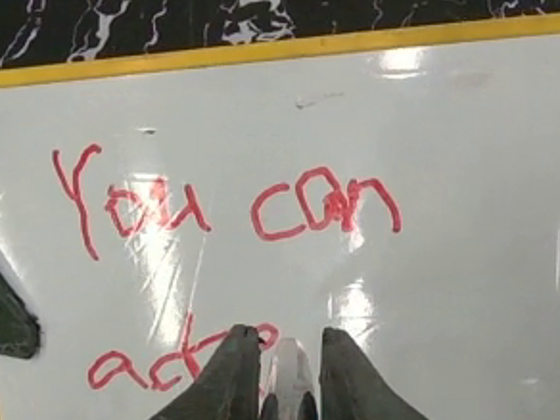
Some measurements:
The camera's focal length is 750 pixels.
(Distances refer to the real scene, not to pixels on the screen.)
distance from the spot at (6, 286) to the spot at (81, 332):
31 millimeters.
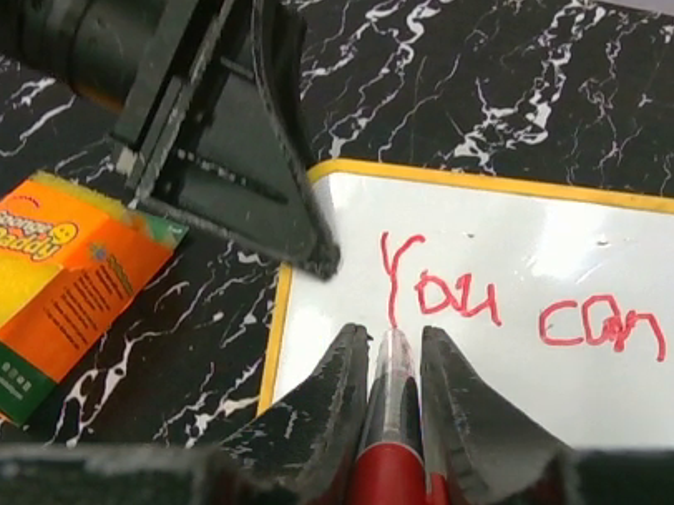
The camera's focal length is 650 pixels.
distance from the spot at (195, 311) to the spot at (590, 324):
259 millimeters.
